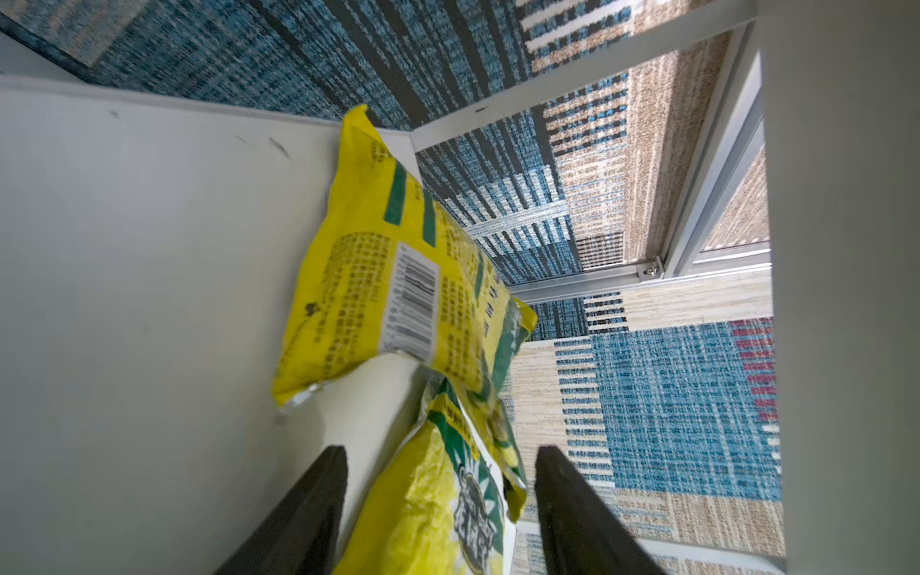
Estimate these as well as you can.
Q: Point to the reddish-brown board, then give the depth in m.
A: I don't see a reddish-brown board.
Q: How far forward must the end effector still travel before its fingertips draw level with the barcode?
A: around 0.020 m
